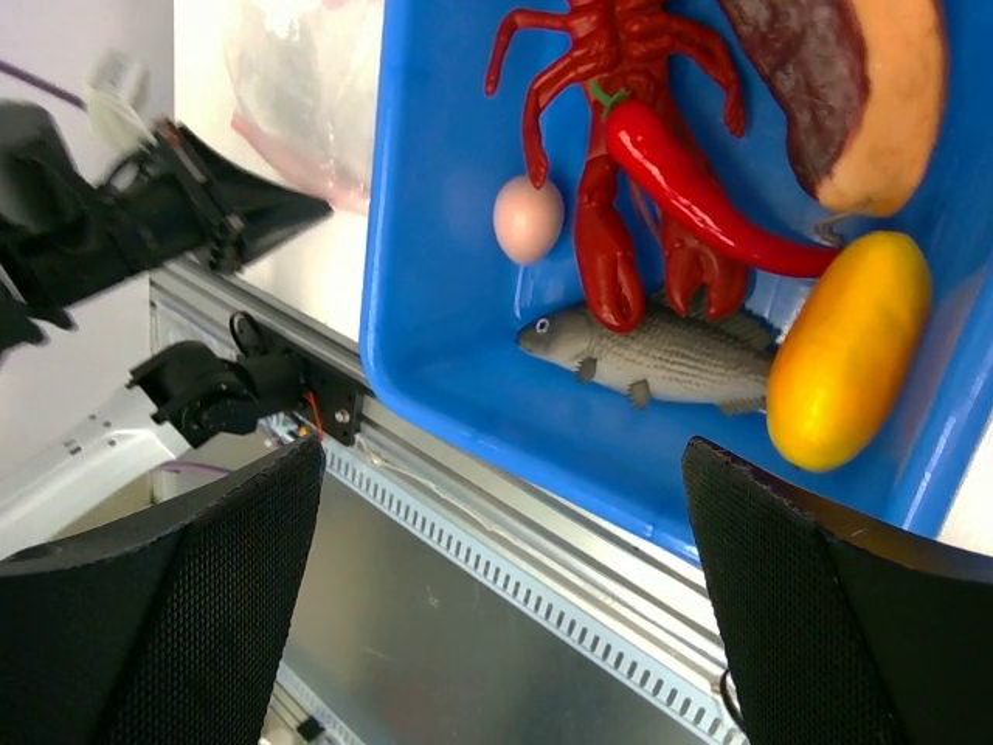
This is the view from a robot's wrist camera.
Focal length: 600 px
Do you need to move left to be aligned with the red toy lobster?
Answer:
Nope.
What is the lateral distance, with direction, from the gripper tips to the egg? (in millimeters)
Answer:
right by 23
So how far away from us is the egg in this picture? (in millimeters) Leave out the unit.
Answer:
390
